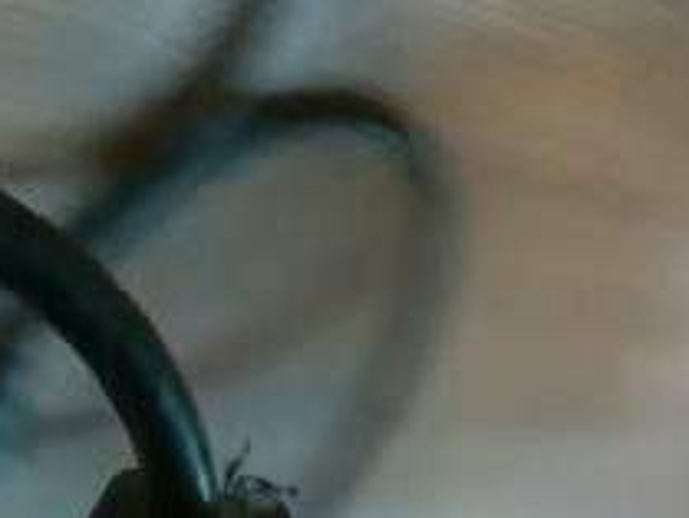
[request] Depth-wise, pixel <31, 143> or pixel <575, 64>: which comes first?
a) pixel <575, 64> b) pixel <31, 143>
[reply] b
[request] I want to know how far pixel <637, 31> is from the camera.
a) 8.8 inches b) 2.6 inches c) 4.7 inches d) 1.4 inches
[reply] a
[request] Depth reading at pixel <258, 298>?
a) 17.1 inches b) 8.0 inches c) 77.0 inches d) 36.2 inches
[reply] b
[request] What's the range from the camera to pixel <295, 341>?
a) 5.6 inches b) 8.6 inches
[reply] b
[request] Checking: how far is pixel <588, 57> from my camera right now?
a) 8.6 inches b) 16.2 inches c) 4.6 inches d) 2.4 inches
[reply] a
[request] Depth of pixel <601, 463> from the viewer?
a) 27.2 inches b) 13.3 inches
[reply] b
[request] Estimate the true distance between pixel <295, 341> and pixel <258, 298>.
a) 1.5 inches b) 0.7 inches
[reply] b
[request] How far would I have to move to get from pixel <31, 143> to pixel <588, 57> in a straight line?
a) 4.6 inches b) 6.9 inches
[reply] a
